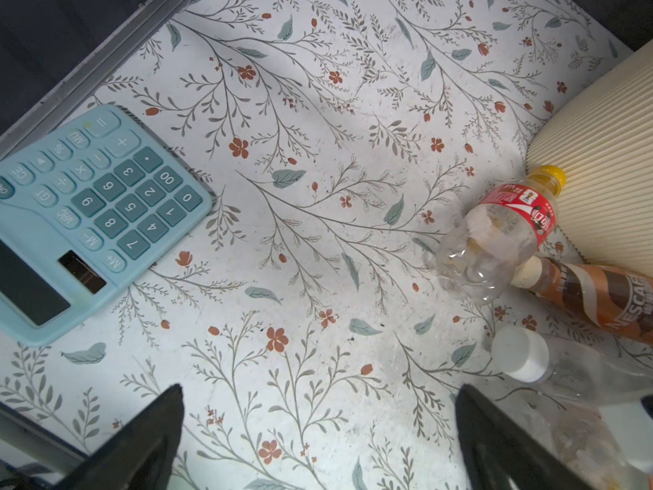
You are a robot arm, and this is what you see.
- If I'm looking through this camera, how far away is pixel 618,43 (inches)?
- The camera is 16.1 inches from pixel 618,43.
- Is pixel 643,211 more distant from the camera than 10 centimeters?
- Yes
